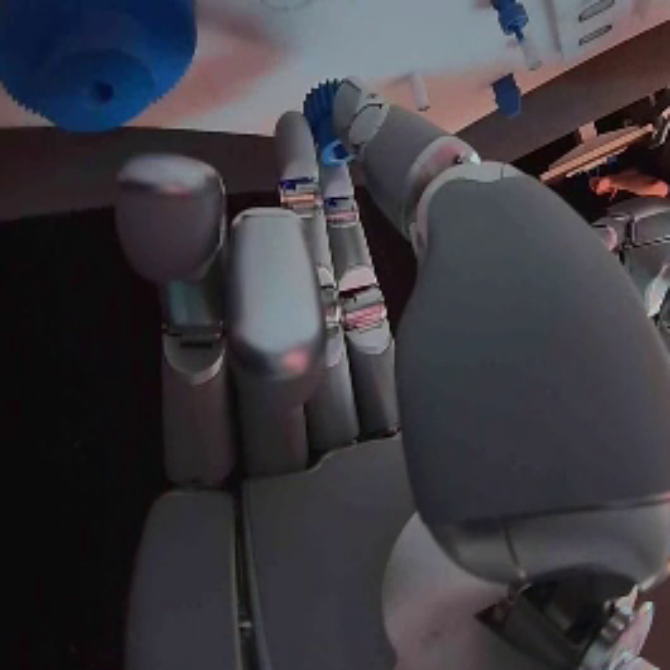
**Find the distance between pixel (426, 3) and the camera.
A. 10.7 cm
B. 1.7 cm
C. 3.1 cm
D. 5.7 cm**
A

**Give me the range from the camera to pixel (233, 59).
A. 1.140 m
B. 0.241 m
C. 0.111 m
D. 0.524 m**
C

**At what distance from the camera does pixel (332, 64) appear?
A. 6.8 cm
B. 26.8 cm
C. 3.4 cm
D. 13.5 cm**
D

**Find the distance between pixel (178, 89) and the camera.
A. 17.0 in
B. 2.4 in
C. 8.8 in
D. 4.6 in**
D

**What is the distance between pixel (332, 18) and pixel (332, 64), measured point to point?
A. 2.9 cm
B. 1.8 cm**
A

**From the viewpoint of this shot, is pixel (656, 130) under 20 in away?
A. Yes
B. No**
B

